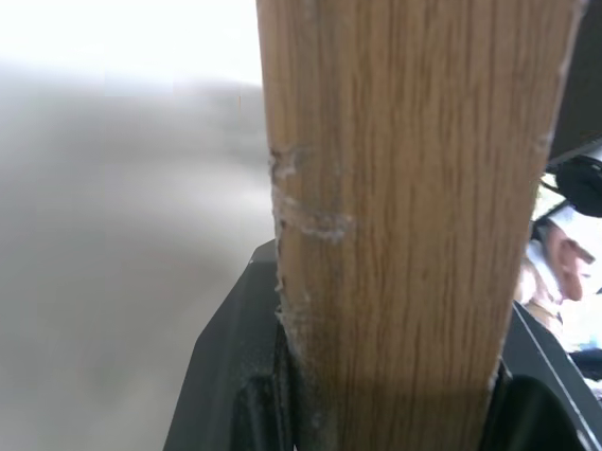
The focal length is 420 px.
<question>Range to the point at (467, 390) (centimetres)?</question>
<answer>I'd estimate 5.9 centimetres.</answer>
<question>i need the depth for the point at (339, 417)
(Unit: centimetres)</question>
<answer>6.1 centimetres, roughly.</answer>
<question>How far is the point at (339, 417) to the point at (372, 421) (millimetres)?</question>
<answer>Around 5 millimetres.</answer>
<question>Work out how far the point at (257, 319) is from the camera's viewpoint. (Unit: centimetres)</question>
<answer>The point at (257, 319) sits about 6.5 centimetres away.</answer>
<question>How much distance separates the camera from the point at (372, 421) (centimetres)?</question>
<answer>The camera is 6.1 centimetres from the point at (372, 421).</answer>
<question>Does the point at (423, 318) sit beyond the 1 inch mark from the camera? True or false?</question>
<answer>true</answer>
